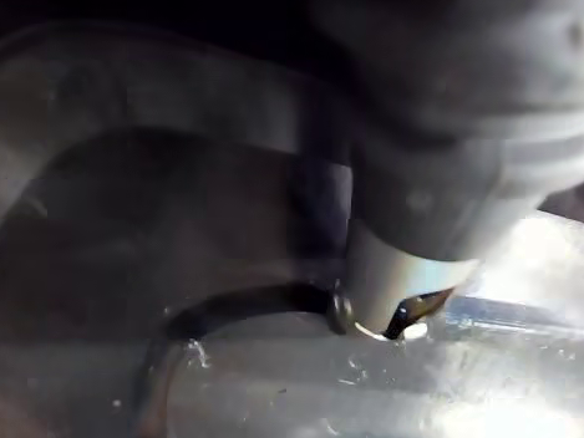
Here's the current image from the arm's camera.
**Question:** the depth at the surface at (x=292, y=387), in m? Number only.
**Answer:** 0.116

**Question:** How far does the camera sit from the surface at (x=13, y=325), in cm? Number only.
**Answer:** 11.6

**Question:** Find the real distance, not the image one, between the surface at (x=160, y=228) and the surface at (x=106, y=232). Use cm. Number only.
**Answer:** 1.6

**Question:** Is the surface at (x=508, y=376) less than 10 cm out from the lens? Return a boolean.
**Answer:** false

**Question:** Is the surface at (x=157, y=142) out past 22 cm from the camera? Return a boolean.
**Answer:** false

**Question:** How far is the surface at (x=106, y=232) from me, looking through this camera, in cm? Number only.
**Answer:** 11.8

